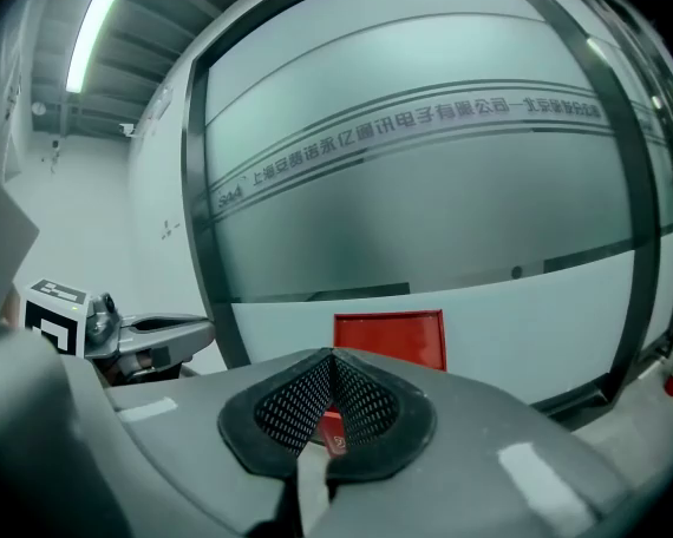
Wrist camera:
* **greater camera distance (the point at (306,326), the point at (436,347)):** the point at (306,326)
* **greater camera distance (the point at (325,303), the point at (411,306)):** the point at (325,303)
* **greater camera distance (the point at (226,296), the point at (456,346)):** the point at (226,296)
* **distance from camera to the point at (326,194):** 0.573 m
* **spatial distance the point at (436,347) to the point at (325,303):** 0.409 m
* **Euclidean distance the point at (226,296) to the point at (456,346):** 1.042 m
